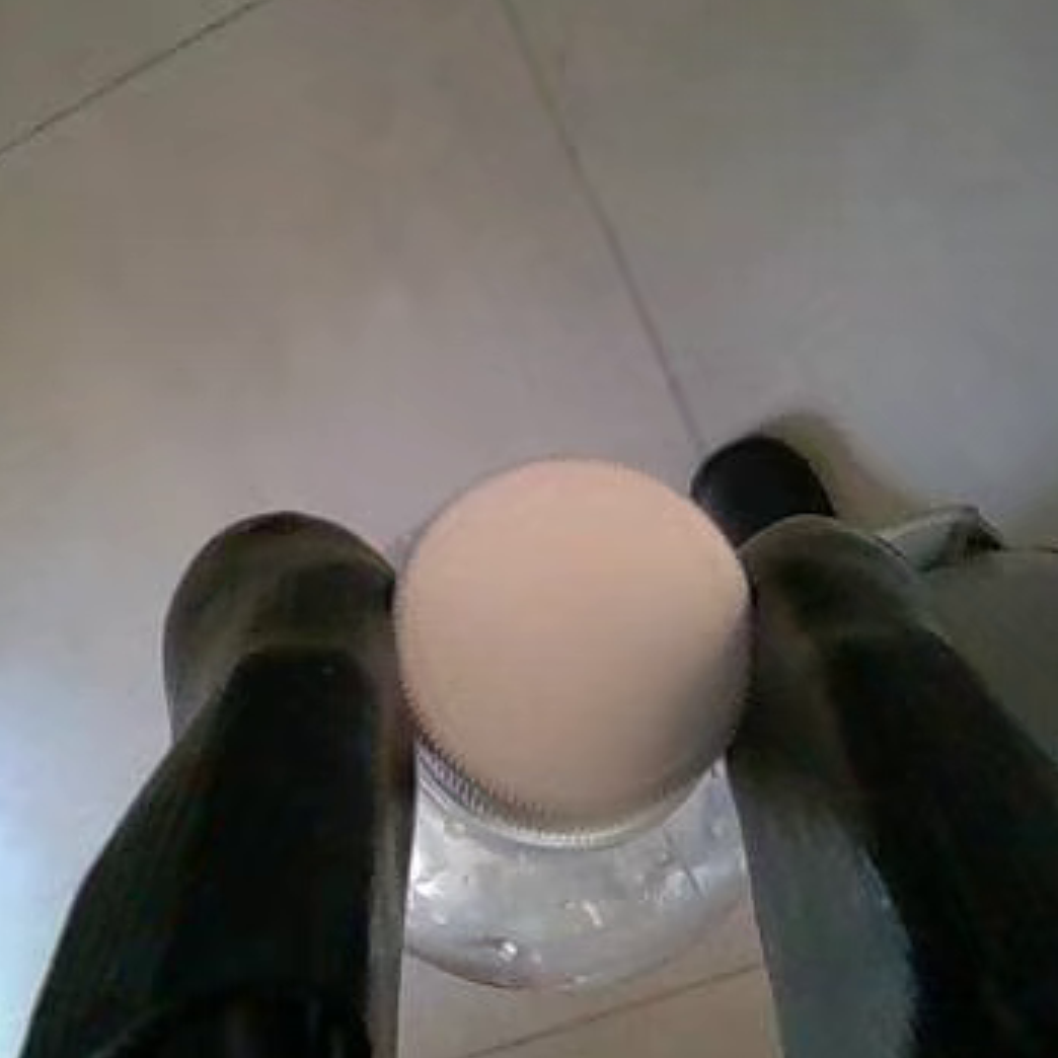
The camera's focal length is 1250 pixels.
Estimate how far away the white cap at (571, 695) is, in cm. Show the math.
Actual size ≈ 2.7 cm
Endpoints: (571, 460), (571, 834)
Size in pixels = 834 − 460 = 374 px
Distance = focal length × actual size / size in pixels = 1250 × 2.7 / 374 = 9.0 cm
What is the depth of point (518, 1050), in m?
0.709
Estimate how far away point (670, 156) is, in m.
0.609
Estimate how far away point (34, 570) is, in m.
0.699
